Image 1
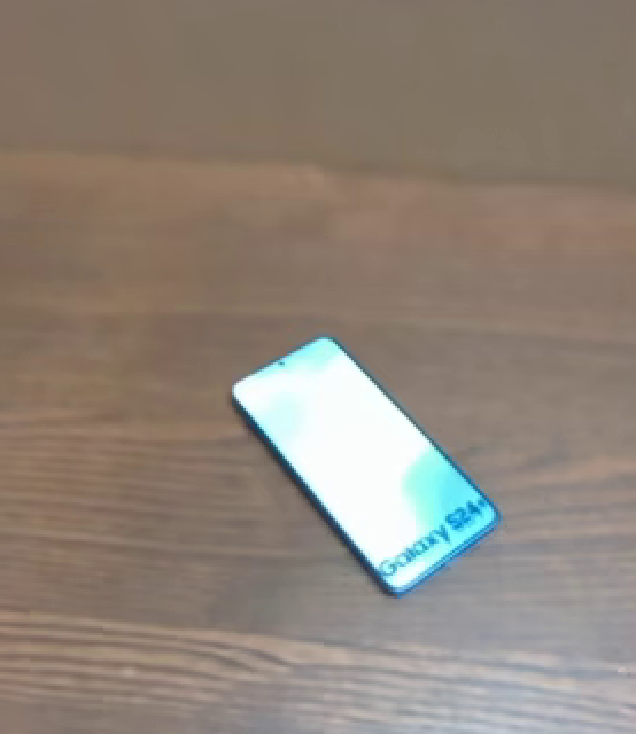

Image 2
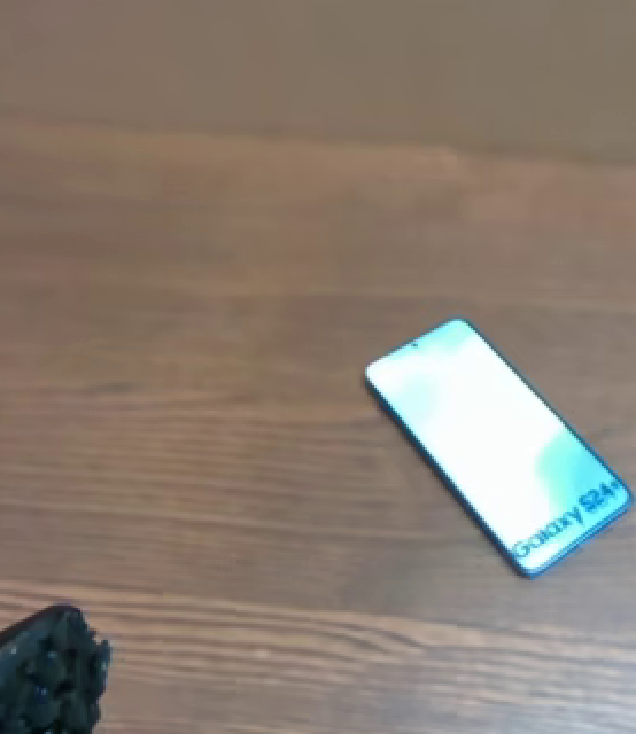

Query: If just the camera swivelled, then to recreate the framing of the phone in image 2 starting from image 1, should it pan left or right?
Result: Left.
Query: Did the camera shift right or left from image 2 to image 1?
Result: Right.
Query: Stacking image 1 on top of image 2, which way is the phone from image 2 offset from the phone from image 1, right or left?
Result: Right.
